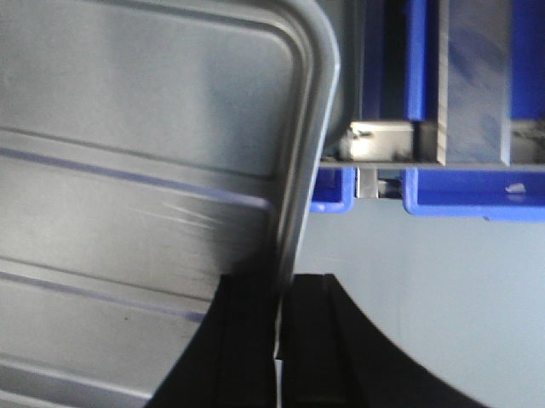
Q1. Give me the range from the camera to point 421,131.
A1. 9.3 in

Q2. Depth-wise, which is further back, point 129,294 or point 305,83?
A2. point 129,294

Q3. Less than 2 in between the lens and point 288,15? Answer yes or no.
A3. no

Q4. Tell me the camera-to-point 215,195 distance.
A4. 4.9 in

